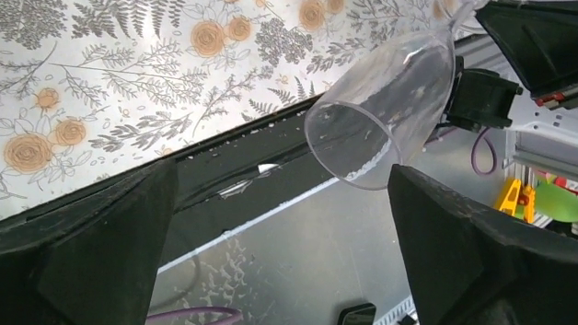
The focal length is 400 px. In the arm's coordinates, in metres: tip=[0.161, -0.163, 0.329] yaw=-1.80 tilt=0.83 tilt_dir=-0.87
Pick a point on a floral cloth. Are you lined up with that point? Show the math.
Floral cloth: pixel (125, 39)
Going straight down, the gripper lands at: (118, 80)
Error right in the image ≈ 0.011 m
Error up in the image ≈ 0.043 m
Image right, in the arm's axes = (cos(yaw), sin(yaw)) = (cos(-1.80), sin(-1.80)) = (-0.227, -0.974)
Image up, in the arm's axes = (-sin(yaw), cos(yaw)) = (0.974, -0.227)
Move = error right × image right + error up × image up = 0.011 × (-0.227, -0.974) + 0.043 × (0.974, -0.227) = (0.039, -0.020) m
Target = tip + move = (0.161, -0.163) + (0.039, -0.020) = (0.200, -0.183) m
Distance to move = √(0.039² + (-0.020)²) = 0.044 m
Lined up (within 0.02 m)? 0.044 ≥ 0.02, so no
